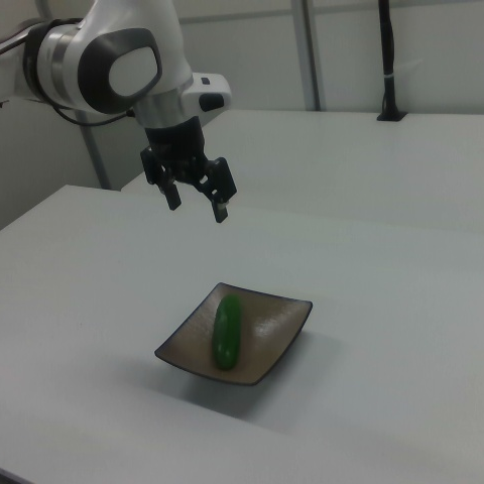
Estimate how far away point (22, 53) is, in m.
0.709
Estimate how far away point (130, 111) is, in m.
0.810
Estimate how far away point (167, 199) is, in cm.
93.2
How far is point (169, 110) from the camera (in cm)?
77.7
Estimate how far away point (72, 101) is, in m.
0.695
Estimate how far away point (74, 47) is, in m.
0.666
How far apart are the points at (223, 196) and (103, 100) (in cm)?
22.9
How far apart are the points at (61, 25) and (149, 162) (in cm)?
23.9
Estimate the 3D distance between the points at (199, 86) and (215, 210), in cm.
18.2
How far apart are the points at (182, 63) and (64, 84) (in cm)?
15.7
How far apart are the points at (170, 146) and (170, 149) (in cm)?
0.5
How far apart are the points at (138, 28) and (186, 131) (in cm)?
15.3
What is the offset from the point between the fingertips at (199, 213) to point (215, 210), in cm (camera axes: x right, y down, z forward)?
2.8, -0.2, -4.6
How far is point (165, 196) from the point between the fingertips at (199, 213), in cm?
5.7
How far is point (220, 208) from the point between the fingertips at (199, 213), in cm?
6.1
